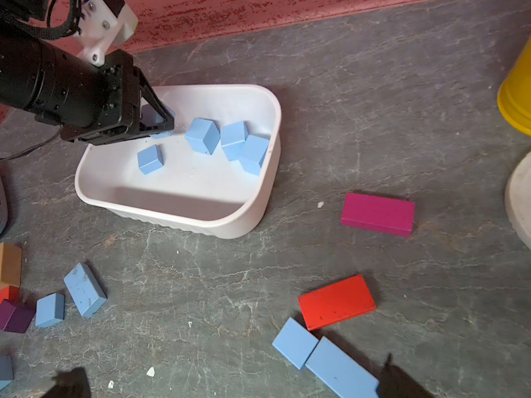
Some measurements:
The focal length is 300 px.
Q: Determine whether the magenta block near <372, 212> is wider than 5 cm. Write 1 for yes and 0 for no.
A: 0
Q: For this image, determine the depth of the magenta block near <372, 212>. Round it.
A: Estimated at 28 cm.
Q: How much length does the red block near <339, 302> have? Round it.
A: It measures roughly 6 cm.
